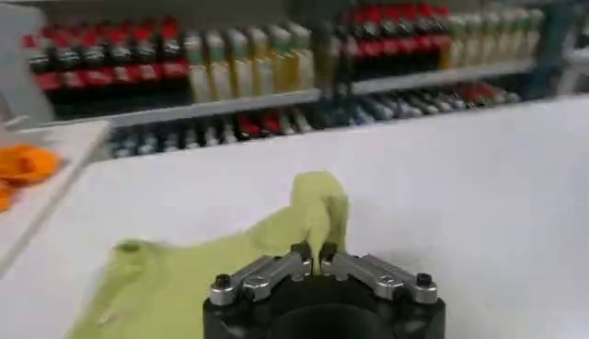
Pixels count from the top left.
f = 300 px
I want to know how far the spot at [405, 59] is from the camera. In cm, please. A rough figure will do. roughly 115 cm
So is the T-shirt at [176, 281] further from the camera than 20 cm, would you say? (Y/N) Y
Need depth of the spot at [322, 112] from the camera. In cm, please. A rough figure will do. roughly 111 cm
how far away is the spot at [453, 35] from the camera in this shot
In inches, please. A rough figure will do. roughly 45 in
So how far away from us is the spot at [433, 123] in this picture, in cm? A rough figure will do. roughly 63 cm
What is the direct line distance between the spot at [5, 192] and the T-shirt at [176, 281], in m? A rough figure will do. roughly 0.36 m
